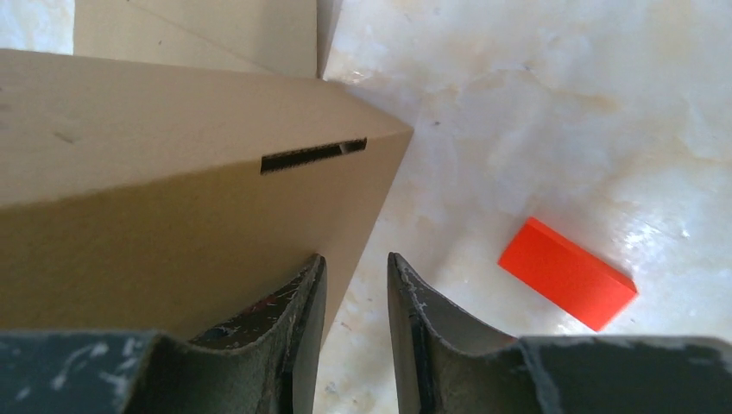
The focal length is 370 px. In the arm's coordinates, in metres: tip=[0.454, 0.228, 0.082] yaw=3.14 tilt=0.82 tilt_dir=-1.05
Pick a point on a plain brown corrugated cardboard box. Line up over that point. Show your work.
Plain brown corrugated cardboard box: pixel (156, 235)
Spot straight below the gripper: (411, 229)
Offset right in the picture ≈ -0.003 m
Offset up in the picture ≈ 0.028 m
Picture right, in the arm's axes = (cos(yaw), sin(yaw)) = (cos(3.14), sin(3.14)) = (-1.000, 0.002)
Picture up, in the arm's axes = (-sin(yaw), cos(yaw)) = (-0.002, -1.000)
Move = offset right × picture right + offset up × picture up = -0.003 × (-1.000, 0.002) + 0.028 × (-0.002, -1.000) = (0.003, -0.028) m
Target = tip + move = (0.454, 0.228) + (0.003, -0.028) = (0.457, 0.200) m
Distance to move = √(0.003² + (-0.028)²) = 0.028 m
Lined up to begin with (within 0.02 m)? 0.028 ≥ 0.02, so no
